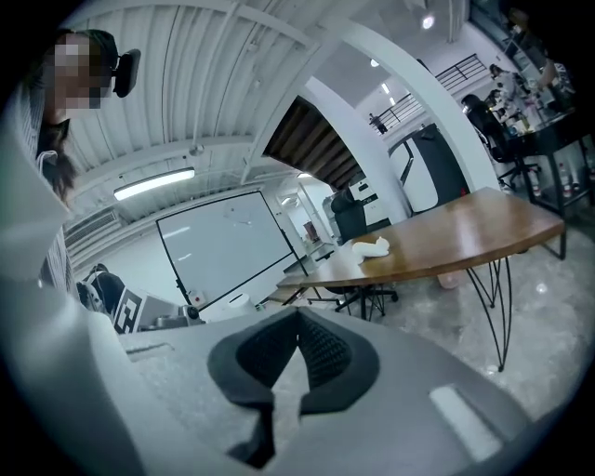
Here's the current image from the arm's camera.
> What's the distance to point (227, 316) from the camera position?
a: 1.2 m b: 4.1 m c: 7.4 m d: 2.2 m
d
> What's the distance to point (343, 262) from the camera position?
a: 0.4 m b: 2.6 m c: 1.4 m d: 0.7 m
d
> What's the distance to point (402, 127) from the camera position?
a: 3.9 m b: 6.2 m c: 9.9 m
a
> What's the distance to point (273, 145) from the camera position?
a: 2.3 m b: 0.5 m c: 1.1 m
a
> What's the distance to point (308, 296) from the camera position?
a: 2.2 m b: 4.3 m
a
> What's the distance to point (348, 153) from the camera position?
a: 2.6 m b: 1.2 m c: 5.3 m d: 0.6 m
a
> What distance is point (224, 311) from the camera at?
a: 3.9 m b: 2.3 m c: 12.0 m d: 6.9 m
b
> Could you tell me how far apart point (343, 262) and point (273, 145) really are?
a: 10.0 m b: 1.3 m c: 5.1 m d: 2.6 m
d
